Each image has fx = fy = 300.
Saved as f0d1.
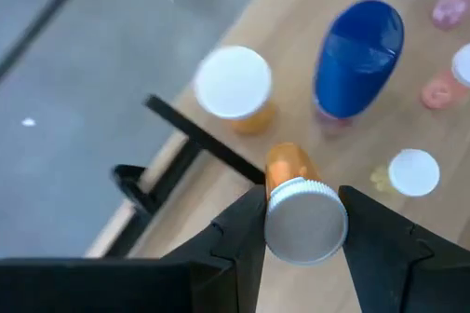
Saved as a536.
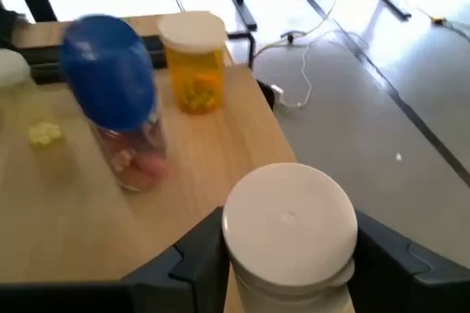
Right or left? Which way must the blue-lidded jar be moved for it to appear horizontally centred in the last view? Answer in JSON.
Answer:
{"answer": "right"}
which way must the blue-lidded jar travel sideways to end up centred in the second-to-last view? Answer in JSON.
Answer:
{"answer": "left"}
